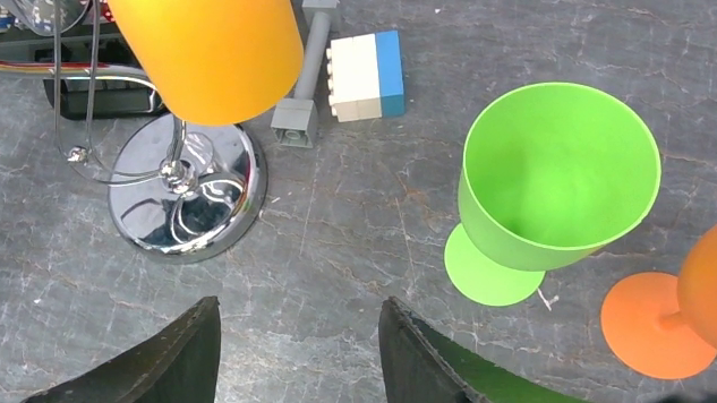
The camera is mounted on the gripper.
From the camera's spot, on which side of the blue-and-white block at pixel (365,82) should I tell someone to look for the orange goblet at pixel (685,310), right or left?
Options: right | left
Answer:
right
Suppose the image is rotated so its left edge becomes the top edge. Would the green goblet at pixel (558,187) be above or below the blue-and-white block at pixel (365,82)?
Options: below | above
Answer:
below
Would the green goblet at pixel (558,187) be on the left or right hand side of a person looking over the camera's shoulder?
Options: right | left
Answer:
right
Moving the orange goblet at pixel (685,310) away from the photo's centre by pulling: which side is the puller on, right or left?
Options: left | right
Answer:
right
